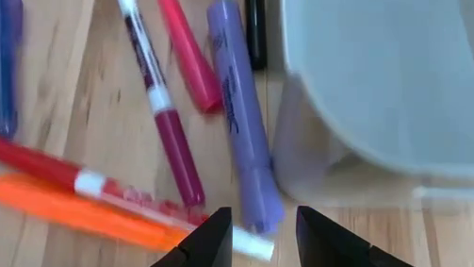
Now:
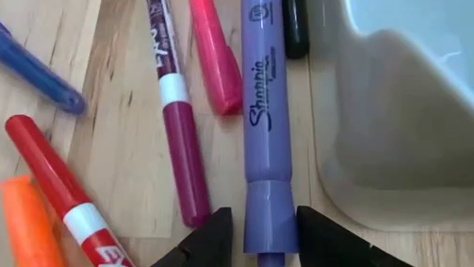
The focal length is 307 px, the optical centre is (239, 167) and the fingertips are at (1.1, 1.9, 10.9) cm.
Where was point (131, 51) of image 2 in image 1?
[118, 56]
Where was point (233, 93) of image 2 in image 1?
[211, 96]
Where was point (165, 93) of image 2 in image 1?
[154, 102]
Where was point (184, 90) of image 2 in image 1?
[169, 99]
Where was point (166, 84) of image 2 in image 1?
[154, 94]
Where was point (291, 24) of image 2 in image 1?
[253, 43]
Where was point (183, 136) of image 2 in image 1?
[175, 137]
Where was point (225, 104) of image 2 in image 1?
[207, 104]
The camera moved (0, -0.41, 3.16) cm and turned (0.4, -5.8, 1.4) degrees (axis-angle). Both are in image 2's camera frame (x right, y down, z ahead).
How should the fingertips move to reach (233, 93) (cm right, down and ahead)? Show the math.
In image 1: (211, 96)
Lens distortion: small
With the camera's turn undone = (211, 96) rotated by (-0.4, 5.8, -1.4) degrees = (240, 99)
Parallax in x = 240 - 233 = 7 px, too small to triangulate
Estimated depth ≈ 11.9 cm
Right of the camera = (x - centre x) * depth / focal length = (233 - 239) * 11.9 / 307 = -0.2 cm
Down from the camera = (y - centre y) * depth / focal length = (93 - 167) * 11.9 / 307 = -2.9 cm
From the fingertips = (right, down, depth) - fingertips = (-0.2, -2.9, 11.9) - (1.1, 1.9, 10.9) = (-1.3, -4.8, 1.0) cm
Would closing now pinch that exact spot? no
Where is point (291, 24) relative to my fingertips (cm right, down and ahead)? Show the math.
In image 1: (253, 43)
Lens distortion: small
With the camera's turn undone = (253, 43) rotated by (-0.4, 5.8, -1.4) degrees = (281, 44)
Parallax in y = 44 - 24 = 20 px
Pixels from centre = 44 - 167 = -123 px
Depth = (focal length * move down - pixels from centre * move ahead) / parallax = (307 * (-0.41) - (-123) * 3.16) / 20 = (-125.87 - (-388.68)) / 20 = 262.81 / 20 = 13.1 cm
Right of the camera = (x - centre x) * depth / focal length = (291 - 239) * 13.1 / 307 = 2.2 cm
Down from the camera = (y - centre y) * depth / focal length = (24 - 167) * 13.1 / 307 = -6.1 cm
From the fingertips = (right, down, depth) - fingertips = (2.2, -6.1, 13.1) - (1.1, 1.9, 10.9) = (1.1, -8.0, 2.2) cm
Would closing now pinch that exact spot? no
